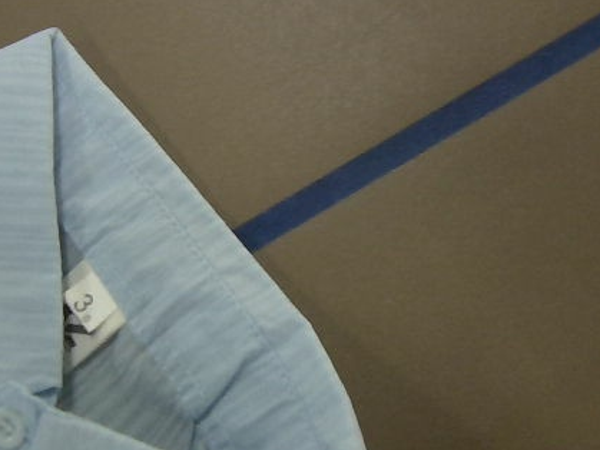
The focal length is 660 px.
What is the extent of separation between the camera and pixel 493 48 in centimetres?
21.5

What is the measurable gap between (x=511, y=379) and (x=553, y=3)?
0.122 meters

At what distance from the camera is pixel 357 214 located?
20.6cm

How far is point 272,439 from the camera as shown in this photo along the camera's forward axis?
172 mm

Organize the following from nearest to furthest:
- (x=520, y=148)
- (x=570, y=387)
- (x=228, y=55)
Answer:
(x=570, y=387)
(x=520, y=148)
(x=228, y=55)

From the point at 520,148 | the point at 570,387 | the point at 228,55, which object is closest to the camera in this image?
the point at 570,387

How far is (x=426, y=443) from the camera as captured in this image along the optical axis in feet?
0.606

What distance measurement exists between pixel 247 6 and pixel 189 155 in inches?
2.29

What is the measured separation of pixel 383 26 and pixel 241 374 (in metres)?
0.124

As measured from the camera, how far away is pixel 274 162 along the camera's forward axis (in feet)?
0.702

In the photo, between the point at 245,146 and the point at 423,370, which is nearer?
the point at 423,370

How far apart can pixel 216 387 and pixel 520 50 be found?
0.141 metres

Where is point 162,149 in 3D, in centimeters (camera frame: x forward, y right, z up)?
(20.1, -4.2, 2.3)

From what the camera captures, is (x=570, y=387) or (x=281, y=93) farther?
(x=281, y=93)

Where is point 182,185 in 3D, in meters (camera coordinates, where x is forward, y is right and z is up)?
(0.195, -0.035, 0.012)

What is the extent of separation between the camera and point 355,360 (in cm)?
19.3

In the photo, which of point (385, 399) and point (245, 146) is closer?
point (385, 399)

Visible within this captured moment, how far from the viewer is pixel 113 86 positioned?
229 mm

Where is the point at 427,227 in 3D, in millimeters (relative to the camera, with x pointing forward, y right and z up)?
(202, 39, -1)

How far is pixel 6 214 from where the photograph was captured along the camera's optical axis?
0.198 m

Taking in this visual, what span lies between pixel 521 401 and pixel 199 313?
0.092 metres

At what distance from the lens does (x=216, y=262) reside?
0.613 feet

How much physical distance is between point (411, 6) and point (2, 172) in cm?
14.3
